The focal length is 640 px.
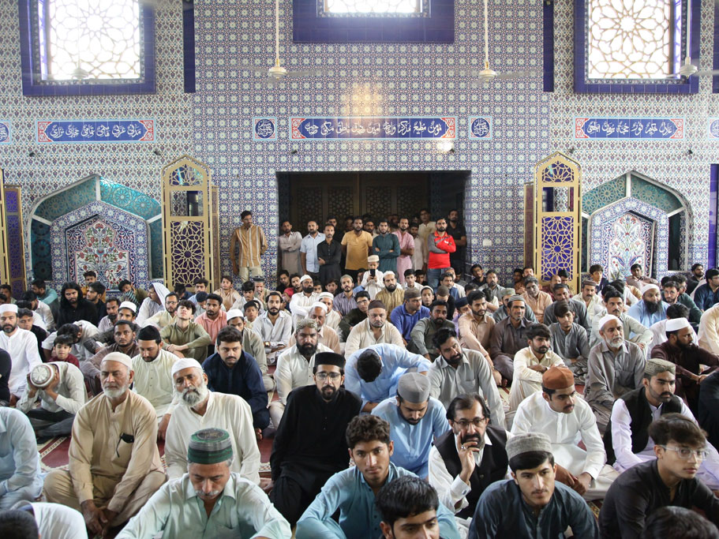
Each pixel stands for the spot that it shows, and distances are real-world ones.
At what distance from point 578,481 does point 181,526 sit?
5.82 ft

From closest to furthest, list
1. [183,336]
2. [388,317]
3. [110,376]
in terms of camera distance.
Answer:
1. [110,376]
2. [183,336]
3. [388,317]

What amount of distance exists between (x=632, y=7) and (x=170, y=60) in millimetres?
6321

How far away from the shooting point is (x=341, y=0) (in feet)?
28.2

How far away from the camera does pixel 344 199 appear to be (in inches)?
399

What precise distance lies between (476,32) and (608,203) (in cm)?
295

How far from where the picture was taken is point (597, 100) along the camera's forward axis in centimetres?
875

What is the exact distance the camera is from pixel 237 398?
3.13m

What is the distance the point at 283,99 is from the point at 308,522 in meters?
7.02

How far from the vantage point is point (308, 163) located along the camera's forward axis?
8.58 metres

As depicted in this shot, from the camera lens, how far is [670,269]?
9.12 m

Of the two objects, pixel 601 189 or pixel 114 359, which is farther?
pixel 601 189

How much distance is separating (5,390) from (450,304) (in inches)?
160

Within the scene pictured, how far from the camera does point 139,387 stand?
417cm

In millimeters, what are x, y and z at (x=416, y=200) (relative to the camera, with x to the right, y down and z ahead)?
(906, -1109, 10260)

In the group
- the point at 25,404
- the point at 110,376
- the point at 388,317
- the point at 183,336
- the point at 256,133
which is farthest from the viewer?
the point at 256,133

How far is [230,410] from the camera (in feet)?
10.2

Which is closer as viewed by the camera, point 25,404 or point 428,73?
point 25,404

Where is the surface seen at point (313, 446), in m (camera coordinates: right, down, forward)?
(-0.23, 0.88, 3.21)

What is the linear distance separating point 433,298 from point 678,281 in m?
2.48

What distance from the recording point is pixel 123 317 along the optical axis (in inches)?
211

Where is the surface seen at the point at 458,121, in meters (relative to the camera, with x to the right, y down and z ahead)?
(1.32, -1.98, 8.60)

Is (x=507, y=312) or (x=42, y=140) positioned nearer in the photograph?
(x=507, y=312)
